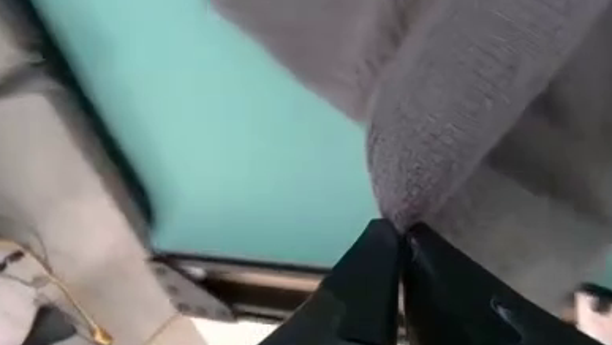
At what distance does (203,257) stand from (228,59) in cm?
18.2

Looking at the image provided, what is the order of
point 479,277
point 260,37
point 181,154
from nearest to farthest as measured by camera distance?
point 479,277
point 260,37
point 181,154

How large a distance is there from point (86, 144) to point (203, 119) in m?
0.104

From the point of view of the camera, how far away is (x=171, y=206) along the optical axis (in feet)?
1.242

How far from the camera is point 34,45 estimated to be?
12.59 inches

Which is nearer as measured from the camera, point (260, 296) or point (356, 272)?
point (356, 272)

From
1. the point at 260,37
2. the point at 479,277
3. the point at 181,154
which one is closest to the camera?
the point at 479,277

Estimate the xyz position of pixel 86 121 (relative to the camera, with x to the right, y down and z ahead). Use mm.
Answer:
(-145, -34, 352)

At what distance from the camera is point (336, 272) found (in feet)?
0.263

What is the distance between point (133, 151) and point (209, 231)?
0.077m

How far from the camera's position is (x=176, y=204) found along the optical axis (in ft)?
1.227

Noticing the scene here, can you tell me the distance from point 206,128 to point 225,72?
0.047 meters

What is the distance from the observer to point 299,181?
0.300 m

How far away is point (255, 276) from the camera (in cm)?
37.1

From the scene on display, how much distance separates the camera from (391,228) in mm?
101

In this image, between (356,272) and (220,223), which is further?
(220,223)

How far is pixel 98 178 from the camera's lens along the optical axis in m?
0.373

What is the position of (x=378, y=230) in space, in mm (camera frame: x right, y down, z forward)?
(14, 11, 99)

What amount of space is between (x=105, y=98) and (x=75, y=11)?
0.190ft

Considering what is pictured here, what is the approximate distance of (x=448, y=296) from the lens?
71 millimetres

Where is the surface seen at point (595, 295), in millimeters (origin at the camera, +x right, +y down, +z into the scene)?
(148, 63, 251)

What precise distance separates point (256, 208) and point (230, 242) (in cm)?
5.3

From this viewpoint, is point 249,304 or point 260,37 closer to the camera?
point 260,37
